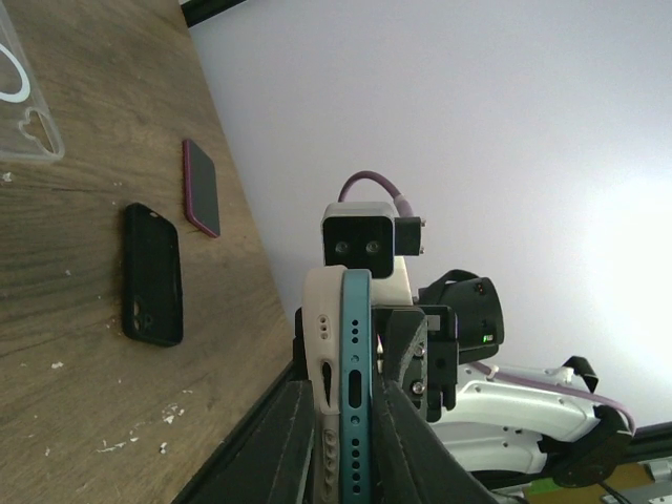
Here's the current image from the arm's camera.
Relative to my fingers, the black case at (153, 275) is on my left.
From where the picture was taken, the black case at (153, 275) is about 17.3in away.
The Euclidean distance from the gripper fingertips to the cream phone case at (323, 368) is 0.4in.
